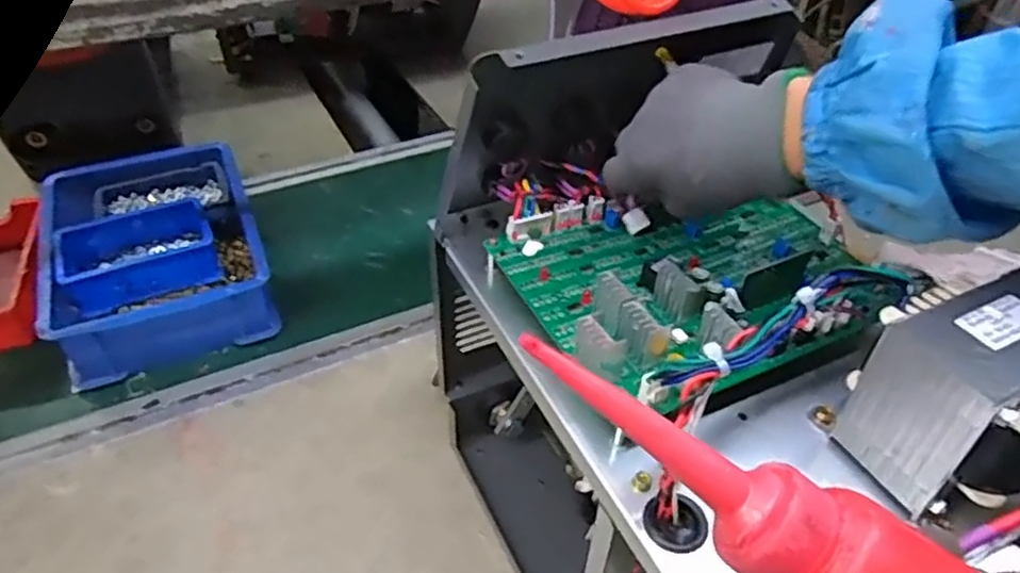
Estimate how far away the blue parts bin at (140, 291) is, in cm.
77.6
